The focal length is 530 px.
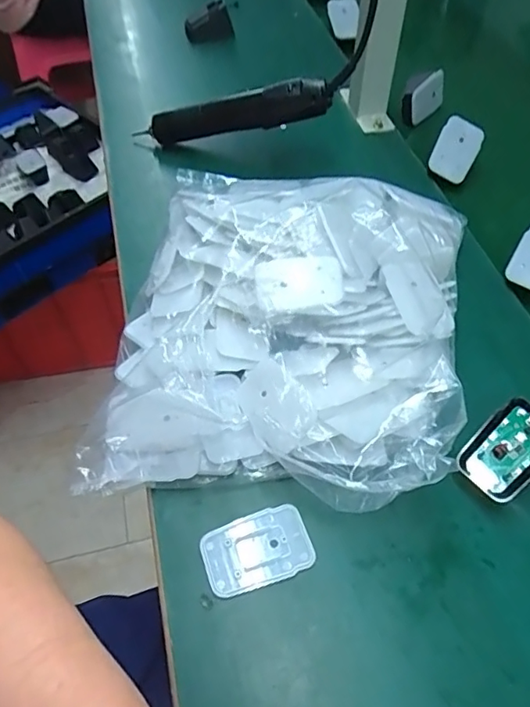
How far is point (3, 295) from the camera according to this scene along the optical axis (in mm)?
876

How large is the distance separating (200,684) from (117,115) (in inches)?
22.81

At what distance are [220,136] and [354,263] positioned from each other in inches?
10.20

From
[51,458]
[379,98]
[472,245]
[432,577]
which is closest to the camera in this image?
[432,577]

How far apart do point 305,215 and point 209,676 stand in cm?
33.6

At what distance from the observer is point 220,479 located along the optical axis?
37.4cm

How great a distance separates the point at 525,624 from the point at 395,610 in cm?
8.0

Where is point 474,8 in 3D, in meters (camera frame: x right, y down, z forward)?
(0.576, -0.947, 1.451)

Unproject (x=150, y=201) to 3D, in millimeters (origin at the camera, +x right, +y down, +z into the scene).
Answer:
(-122, -162, 563)

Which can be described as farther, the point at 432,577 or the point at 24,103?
the point at 24,103

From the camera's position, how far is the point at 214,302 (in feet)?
1.386

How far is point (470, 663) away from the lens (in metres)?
0.313

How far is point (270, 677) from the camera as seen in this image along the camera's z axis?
0.309m

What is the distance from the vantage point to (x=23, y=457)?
46.11 inches

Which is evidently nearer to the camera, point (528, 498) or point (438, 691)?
point (438, 691)

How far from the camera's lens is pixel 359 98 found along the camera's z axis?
0.621 metres

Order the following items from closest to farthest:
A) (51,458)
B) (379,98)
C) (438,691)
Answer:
(438,691)
(379,98)
(51,458)

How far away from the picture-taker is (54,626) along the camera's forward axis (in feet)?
0.788

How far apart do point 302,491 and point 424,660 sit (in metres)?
0.123

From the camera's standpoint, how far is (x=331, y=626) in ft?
1.061

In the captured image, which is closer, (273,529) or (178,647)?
(178,647)

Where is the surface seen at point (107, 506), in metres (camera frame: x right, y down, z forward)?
(-0.331, 0.322, 1.113)

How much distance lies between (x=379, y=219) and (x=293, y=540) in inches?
10.13
